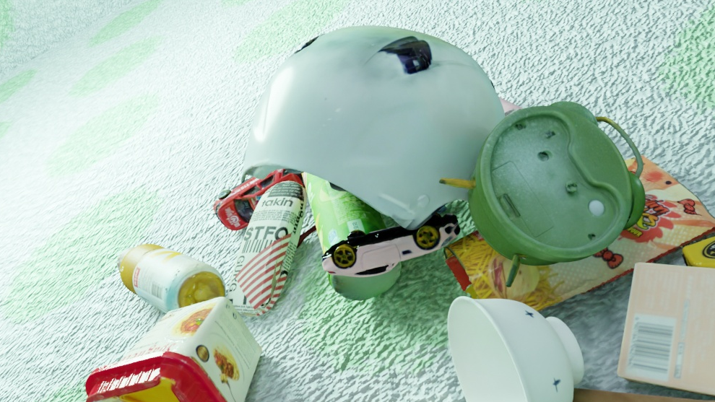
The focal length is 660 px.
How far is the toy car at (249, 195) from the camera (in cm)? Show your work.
Edges: (222, 224), (297, 171)
Physical size ≈ 11.5 cm
Size in the image = √((297 − 222)² + (224 − 171)²) = 92 px
Depth = focal length × physical size ÷ size in the image = 660 × 11.5 ÷ 92 = 82.5 cm
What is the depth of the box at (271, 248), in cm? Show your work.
Edges: (291, 181), (246, 315)
Physical size ≈ 15.6 cm
Size in the image = √((291 − 246)² + (315 − 181)²) = 141 px
Depth = focal length × physical size ÷ size in the image = 660 × 15.6 ÷ 141 = 73.0 cm
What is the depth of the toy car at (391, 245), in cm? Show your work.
Edges: (322, 261), (460, 232)
Physical size ≈ 12.0 cm
Size in the image = √((460 − 322)² + (261 − 232)²) = 141 px
Depth = focal length × physical size ÷ size in the image = 660 × 12.0 ÷ 141 = 56.2 cm
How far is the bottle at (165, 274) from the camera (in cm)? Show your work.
Edges: (122, 253), (223, 296)
Physical size ≈ 12.8 cm
Size in the image = √((223 − 122)² + (296 − 253)²) = 110 px
Depth = focal length × physical size ÷ size in the image = 660 × 12.8 ÷ 110 = 76.8 cm
